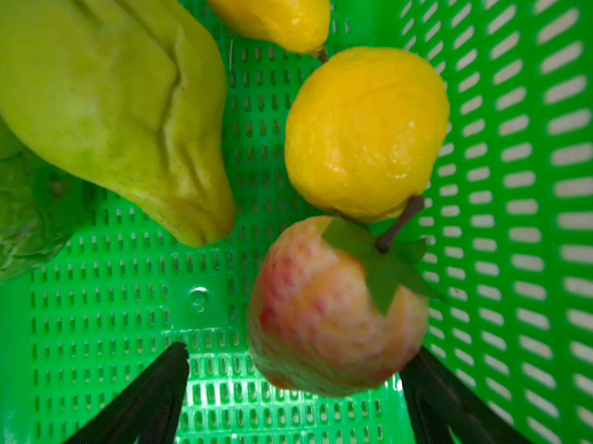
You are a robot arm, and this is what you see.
Please determine whether the surface at (45, 178) is closer to the camera than the surface at (549, 305).
No.
What's the range from the camera to the mottled strawberry at (331, 307)? Tell me briefly.
Along the camera's viewing axis, the mottled strawberry at (331, 307) is 0.071 meters out.
How far does the camera sit from the surface at (561, 226)? Tell me briefly.
The range from the camera to the surface at (561, 226) is 0.062 meters.
